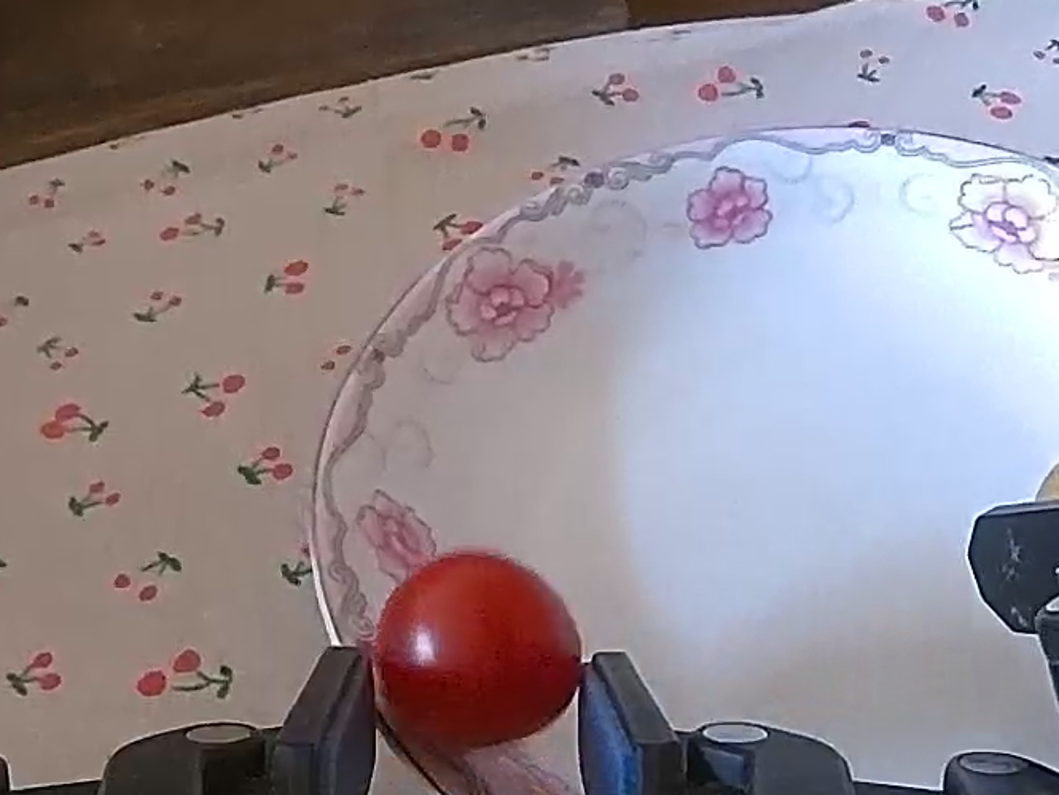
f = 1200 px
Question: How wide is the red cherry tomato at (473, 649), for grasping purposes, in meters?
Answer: 0.026m

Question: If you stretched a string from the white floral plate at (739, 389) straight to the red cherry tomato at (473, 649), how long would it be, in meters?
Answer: 0.114m

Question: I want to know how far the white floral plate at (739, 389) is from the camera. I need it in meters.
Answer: 0.238m

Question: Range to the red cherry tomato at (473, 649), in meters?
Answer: 0.142m

